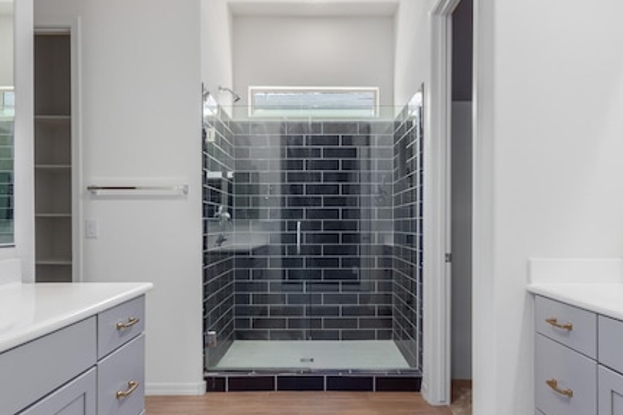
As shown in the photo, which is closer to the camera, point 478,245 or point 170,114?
point 478,245

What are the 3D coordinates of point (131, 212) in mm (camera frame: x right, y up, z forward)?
(-1123, -35, 3174)

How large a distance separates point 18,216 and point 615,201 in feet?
7.59

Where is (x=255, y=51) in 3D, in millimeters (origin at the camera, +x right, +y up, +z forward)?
(-492, 1383, 4581)

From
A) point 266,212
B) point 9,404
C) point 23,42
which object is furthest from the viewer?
point 266,212

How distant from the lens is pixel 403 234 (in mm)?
3727

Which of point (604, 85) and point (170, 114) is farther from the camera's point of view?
point (170, 114)

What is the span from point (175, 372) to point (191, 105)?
1681 millimetres

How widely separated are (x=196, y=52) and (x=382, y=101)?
1.92m

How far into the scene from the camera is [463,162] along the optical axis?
3.62 m

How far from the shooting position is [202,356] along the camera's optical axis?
317 cm

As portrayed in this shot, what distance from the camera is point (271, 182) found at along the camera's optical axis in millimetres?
3960

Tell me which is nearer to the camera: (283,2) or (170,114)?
(170,114)

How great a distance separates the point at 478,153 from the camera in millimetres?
2125

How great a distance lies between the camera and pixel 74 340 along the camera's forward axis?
4.31 feet

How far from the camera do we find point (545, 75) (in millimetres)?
1962

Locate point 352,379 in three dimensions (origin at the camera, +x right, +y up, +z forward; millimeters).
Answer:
(264, -1110, 3193)

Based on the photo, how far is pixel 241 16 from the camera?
14.9 feet

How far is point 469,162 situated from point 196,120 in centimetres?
190

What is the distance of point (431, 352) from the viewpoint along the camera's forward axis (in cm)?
302

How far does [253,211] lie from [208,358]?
118 cm

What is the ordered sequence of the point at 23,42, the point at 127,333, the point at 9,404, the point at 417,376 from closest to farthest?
the point at 9,404 < the point at 127,333 < the point at 23,42 < the point at 417,376

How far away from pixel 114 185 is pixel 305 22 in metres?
2.39
